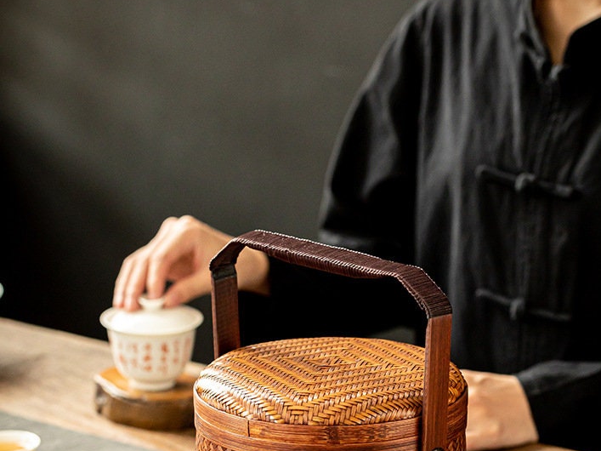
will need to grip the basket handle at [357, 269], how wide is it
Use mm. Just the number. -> 170
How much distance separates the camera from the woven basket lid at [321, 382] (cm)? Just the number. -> 102.6
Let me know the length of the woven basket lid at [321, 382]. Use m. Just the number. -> 0.170
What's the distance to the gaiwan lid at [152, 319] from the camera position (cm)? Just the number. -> 154.6
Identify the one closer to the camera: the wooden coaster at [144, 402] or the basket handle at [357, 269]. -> basket handle
